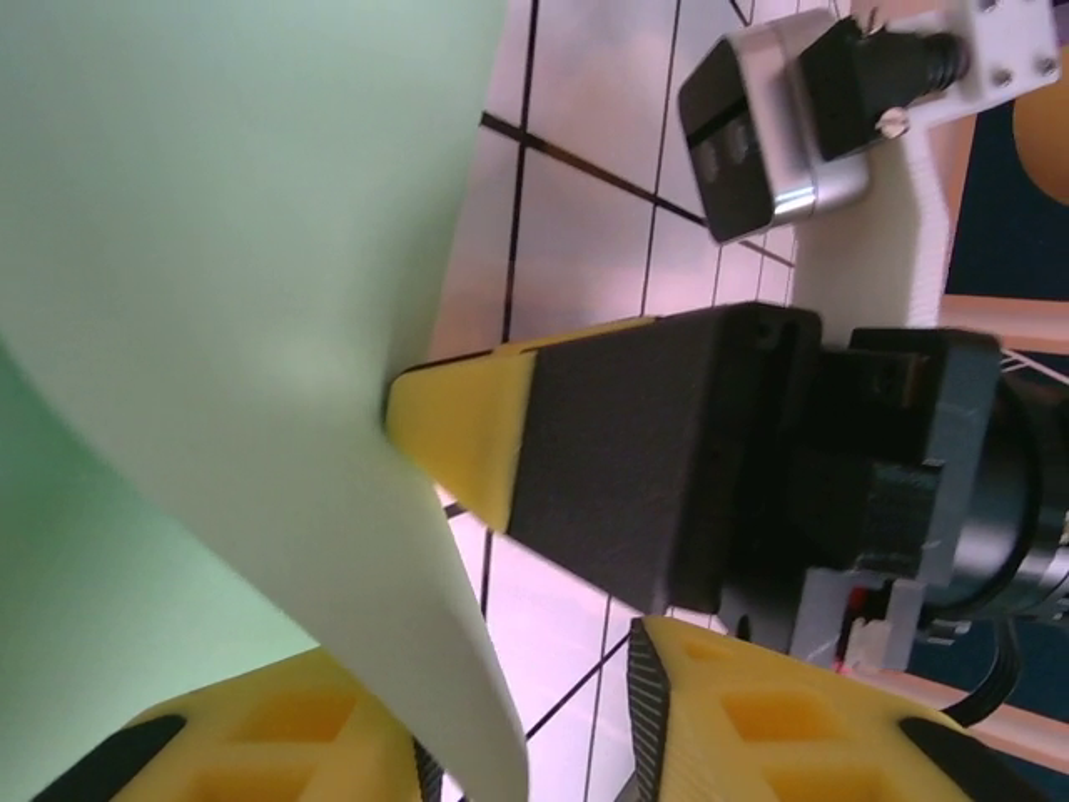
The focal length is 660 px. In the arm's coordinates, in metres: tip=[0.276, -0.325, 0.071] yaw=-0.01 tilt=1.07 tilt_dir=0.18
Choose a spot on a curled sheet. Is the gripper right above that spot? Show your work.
Curled sheet: at (236, 174)
Spot straight below the gripper: (308, 561)
Offset right in the picture: about 0.006 m, ignoring height (the point only appears left of the landing spot because of the viewpoint)
Offset up in the picture: about 0.065 m
Picture right, in the arm's axes = (cos(yaw), sin(yaw)) = (cos(-0.01), sin(-0.01)) = (1.000, -0.010)
Picture up, in the arm's axes = (-sin(yaw), cos(yaw)) = (0.010, 1.000)
Move = offset right * picture right + offset up * picture up = 0.006 * (1.000, -0.010) + 0.065 * (0.010, 1.000) = (0.007, 0.065) m
New position = tip + move = (0.276, -0.325) + (0.007, 0.065) = (0.283, -0.260) m
Length of the move = sqrt(0.007^2 + 0.065^2) = 0.065 m
Lined up (within 0.02 m)? 0.065 >= 0.02, so no
